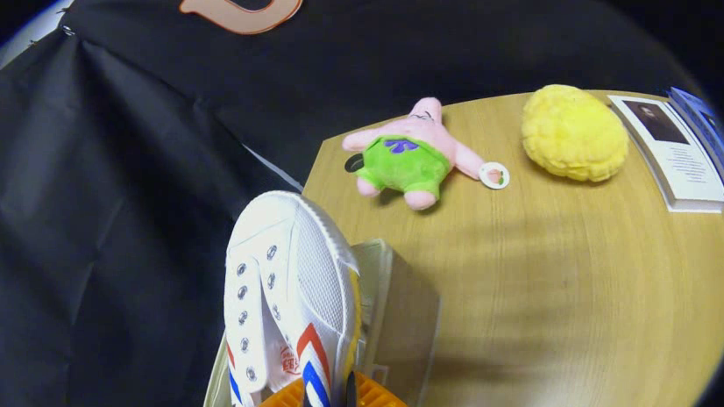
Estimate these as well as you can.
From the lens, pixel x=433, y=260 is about 378 millimeters away.
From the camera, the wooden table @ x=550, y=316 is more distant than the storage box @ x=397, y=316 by 32 millimeters.
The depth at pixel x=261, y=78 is 704 millimeters.
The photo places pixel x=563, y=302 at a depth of 248 millimeters.
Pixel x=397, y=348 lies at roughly 207 millimeters from the camera.
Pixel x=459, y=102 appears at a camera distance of 635 millimeters.
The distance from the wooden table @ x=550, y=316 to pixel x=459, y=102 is 571 millimeters.
